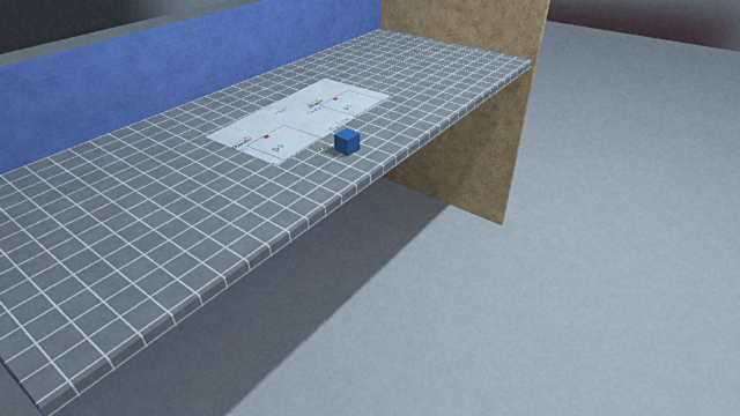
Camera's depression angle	37 deg
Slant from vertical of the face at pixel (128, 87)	0 deg
